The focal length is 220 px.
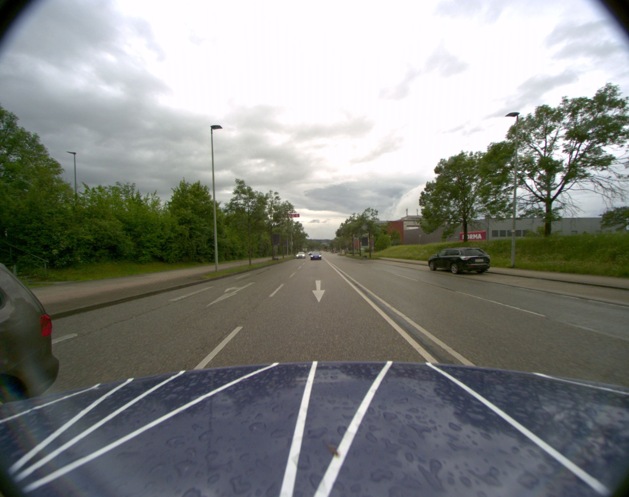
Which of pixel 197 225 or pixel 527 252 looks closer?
pixel 527 252

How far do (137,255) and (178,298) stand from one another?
527 inches

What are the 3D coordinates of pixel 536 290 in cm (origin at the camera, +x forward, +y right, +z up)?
(894, 894, -158)

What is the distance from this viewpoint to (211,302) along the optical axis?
7.47 meters

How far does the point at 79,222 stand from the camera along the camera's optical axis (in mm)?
15062

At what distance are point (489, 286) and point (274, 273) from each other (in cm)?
1288

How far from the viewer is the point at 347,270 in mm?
16813

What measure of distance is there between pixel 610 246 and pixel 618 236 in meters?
0.83

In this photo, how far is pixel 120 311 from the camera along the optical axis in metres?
6.73

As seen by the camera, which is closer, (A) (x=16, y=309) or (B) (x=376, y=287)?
(A) (x=16, y=309)

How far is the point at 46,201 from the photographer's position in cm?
1337

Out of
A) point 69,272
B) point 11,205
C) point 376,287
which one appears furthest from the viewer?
point 69,272

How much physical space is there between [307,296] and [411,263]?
798 inches

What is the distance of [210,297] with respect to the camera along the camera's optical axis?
8467mm

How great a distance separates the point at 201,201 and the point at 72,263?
14.8 meters

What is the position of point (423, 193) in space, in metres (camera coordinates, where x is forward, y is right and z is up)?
(31.80, 15.53, 8.25)

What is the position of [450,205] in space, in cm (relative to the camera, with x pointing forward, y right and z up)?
(3047, 1862, 631)

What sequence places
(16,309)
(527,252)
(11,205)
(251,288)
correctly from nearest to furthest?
(16,309), (251,288), (11,205), (527,252)

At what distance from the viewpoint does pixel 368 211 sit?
39123 mm

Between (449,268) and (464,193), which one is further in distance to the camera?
(464,193)

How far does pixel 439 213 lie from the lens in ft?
87.0

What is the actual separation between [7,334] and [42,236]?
15.9m

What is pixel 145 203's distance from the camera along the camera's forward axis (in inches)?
759
